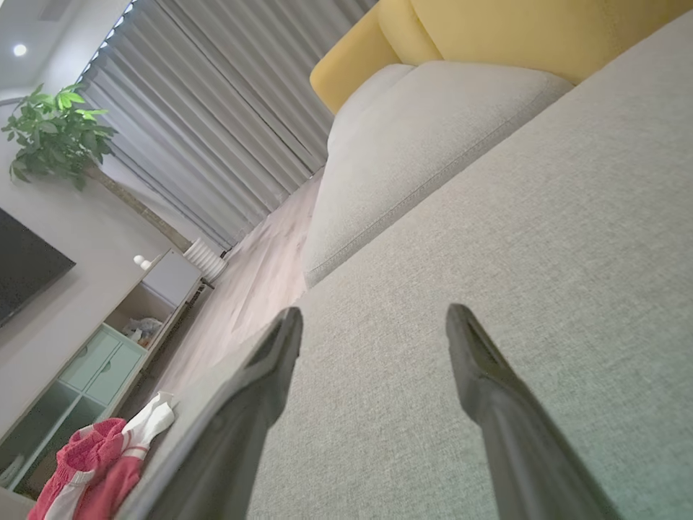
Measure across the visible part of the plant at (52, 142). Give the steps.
Real span ≈ 77.8 cm
Endpoints: (22, 180), (85, 103)
Span in pixels = √((85 - 22)² + (180 - 103)²) = 99 px
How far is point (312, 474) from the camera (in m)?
0.231
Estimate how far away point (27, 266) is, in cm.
219.7
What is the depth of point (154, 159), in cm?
352.3
